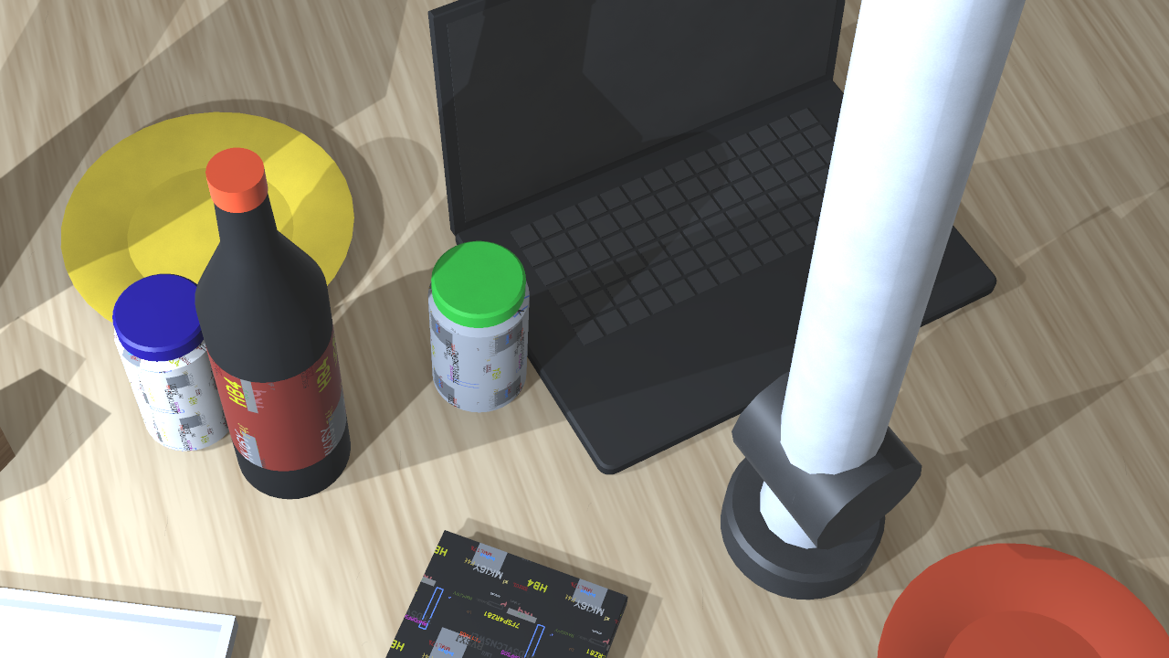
- Depth to the laptop @ 651,196, please. Report lengths in cm. No need to be exact.
= 120
- Which one is deeper in the image, the bottle @ 270,340 or the point at 885,535?
= point at 885,535
- Distance of the jar @ 479,325 relative to the bottle @ 270,340, in cm? No need to be exact.
= 15
- So how far away from us is the jar @ 479,325 in this picture, in cm? No need to be exact.
= 101
- what depth is the point at 689,73 at
Report lengths in cm. No need to be exact.
= 118
- From this vantage point, how far off is the point at 795,459, in cm? No need to be exact.
= 94
